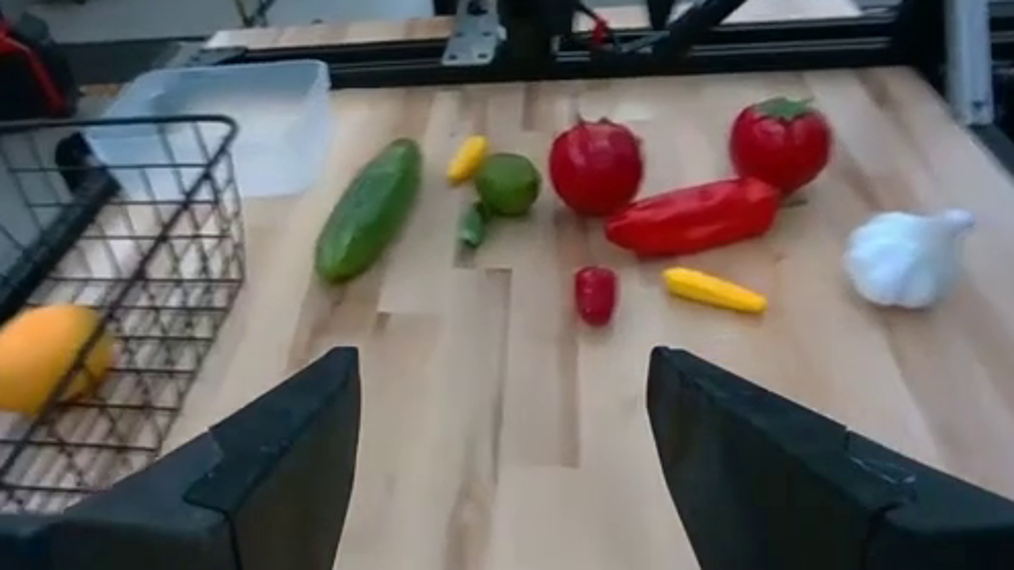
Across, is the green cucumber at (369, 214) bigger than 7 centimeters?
No
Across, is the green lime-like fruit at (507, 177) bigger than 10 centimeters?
No
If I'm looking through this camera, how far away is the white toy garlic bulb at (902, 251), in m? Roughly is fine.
About 0.39 meters
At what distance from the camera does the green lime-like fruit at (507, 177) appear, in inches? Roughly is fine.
About 19 inches
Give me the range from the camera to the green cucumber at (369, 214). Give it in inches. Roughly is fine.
About 19 inches
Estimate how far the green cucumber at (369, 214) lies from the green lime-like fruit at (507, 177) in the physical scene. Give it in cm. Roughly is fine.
About 11 centimeters
